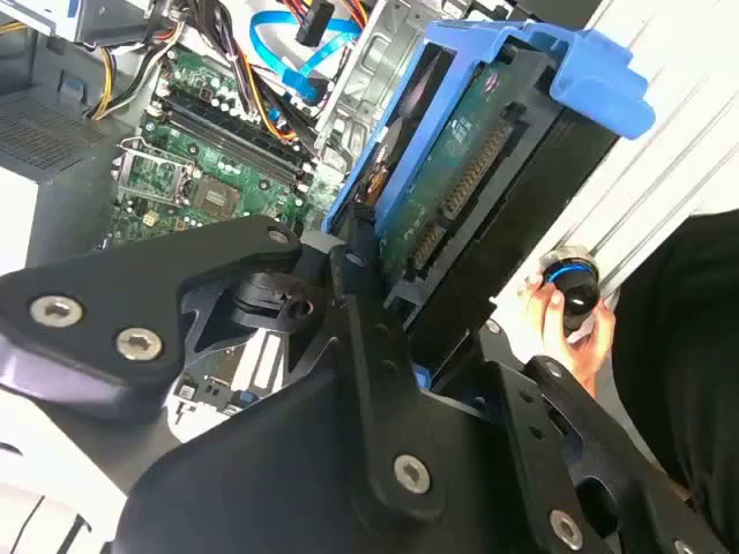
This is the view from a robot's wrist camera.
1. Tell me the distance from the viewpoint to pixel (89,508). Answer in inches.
2.4 in.
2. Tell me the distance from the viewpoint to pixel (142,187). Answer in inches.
18.3 in.
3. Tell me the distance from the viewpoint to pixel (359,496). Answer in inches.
2.4 in.
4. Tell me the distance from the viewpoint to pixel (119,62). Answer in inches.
16.3 in.
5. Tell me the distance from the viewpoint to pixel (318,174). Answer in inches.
17.8 in.
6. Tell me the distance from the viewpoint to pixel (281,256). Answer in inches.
4.2 in.
